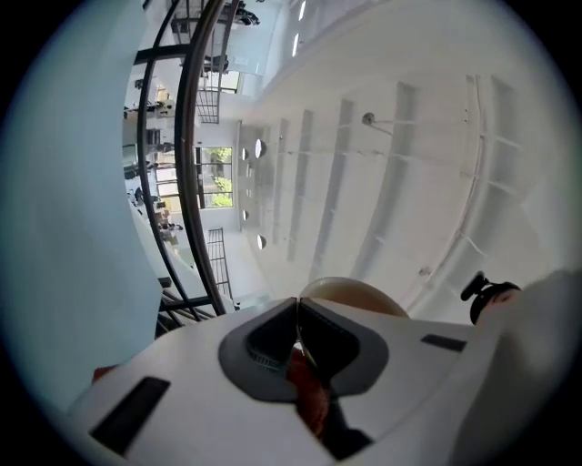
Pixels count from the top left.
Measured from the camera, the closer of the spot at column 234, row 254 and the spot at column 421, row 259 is the spot at column 421, row 259.
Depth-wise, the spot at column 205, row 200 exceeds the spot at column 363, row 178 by 13.2 ft.
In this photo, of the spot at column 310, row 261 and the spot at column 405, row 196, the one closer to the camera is the spot at column 405, row 196.
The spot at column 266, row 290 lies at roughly 16.0 ft from the camera.
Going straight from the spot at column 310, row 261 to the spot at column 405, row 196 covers 11.7 ft.
